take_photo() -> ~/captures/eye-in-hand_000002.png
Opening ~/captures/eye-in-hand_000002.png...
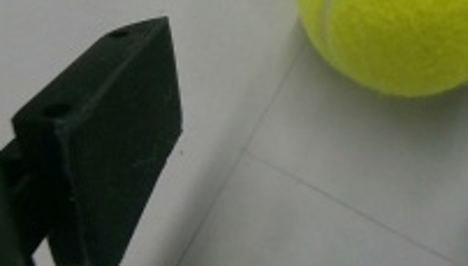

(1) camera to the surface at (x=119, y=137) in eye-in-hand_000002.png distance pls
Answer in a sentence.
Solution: The z-distance from the camera to the surface at (x=119, y=137) in eye-in-hand_000002.png is 8.6 cm.
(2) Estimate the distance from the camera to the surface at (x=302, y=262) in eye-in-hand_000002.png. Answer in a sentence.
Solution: As far as I can tell, the surface at (x=302, y=262) in eye-in-hand_000002.png is 14.2 cm from the camera.
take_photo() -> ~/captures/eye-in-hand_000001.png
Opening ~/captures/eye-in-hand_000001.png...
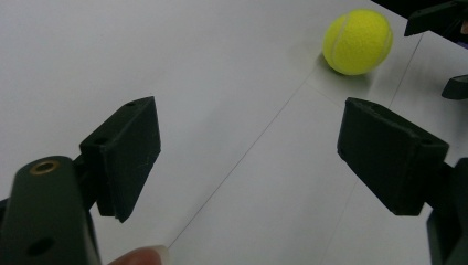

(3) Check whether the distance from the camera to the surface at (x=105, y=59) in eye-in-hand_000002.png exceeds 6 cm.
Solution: Yep
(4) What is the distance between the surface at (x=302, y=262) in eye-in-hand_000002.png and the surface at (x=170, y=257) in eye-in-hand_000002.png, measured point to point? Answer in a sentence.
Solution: The real-world distance between the surface at (x=302, y=262) in eye-in-hand_000002.png and the surface at (x=170, y=257) in eye-in-hand_000002.png is approximately 3.5 cm.
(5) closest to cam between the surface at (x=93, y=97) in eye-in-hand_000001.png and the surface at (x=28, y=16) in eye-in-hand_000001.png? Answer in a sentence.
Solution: Of the surface at (x=93, y=97) in eye-in-hand_000001.png and the surface at (x=28, y=16) in eye-in-hand_000001.png, the shallower in depth is the surface at (x=93, y=97) in eye-in-hand_000001.png.
